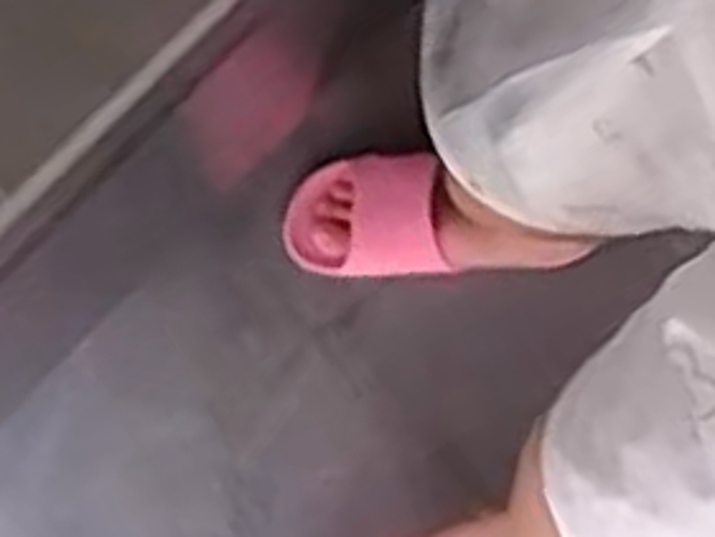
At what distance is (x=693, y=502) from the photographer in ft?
2.002

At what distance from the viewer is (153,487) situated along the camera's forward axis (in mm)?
1251

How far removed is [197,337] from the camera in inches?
49.40

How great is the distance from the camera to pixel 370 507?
1251 mm

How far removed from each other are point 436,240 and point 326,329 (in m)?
0.113

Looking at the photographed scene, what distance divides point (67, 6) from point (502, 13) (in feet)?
0.708

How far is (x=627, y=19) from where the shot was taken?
50.9 centimetres

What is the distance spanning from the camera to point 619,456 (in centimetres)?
66.7

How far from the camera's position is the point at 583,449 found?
71.1 cm

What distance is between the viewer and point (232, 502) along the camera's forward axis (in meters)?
1.251

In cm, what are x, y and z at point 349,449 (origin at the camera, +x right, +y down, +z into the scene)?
(-0.8, 14.3, 125.9)

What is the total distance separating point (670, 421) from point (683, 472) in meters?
0.020

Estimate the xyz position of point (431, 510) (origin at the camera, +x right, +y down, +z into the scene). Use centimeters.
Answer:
(5.5, 18.8, 125.0)

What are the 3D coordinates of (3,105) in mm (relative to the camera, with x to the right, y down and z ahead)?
(-107, -49, 461)

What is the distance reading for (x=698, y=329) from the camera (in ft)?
1.897
